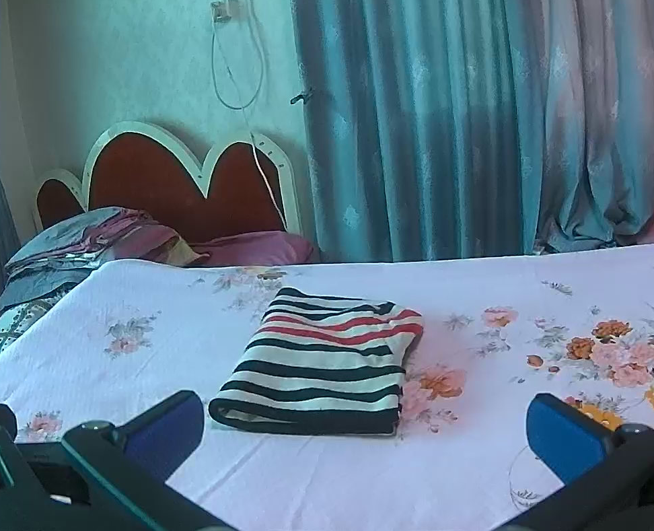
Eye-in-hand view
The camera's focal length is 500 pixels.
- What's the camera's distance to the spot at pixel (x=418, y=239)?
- 1.98 m
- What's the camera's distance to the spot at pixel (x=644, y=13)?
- 1.40 m
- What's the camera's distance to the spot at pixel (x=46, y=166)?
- 2.28 m
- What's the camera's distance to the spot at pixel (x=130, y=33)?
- 1.98 m
